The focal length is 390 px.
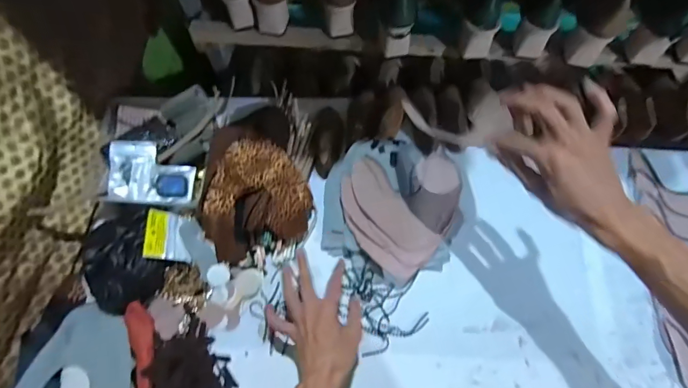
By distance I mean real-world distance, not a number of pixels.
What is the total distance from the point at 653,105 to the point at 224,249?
0.771 metres

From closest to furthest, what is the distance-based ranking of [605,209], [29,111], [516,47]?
1. [605,209]
2. [29,111]
3. [516,47]

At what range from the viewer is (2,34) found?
1.691 feet

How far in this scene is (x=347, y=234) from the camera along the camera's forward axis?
0.654 meters

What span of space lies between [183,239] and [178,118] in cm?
23.9

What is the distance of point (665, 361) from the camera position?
594mm

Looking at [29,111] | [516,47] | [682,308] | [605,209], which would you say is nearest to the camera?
[682,308]

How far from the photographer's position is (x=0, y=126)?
1.701 ft

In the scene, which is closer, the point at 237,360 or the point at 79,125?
the point at 237,360

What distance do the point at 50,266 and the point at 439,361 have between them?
2.172ft

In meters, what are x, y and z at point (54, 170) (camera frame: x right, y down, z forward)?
(-0.483, -0.040, 0.642)

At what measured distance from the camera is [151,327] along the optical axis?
0.595 meters

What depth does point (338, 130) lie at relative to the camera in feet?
2.363

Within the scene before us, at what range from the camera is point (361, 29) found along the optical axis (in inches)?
25.99

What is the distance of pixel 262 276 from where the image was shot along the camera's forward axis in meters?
0.640

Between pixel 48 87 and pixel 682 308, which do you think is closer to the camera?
pixel 682 308

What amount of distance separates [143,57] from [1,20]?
376 mm

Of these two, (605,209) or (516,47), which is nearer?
(605,209)

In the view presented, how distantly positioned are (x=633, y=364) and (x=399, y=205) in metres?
0.428

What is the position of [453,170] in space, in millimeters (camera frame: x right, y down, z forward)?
(186, -40, 665)

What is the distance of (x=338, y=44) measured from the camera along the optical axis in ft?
2.251

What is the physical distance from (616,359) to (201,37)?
0.867m

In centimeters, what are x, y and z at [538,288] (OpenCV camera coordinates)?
(31.5, 15.3, 63.7)
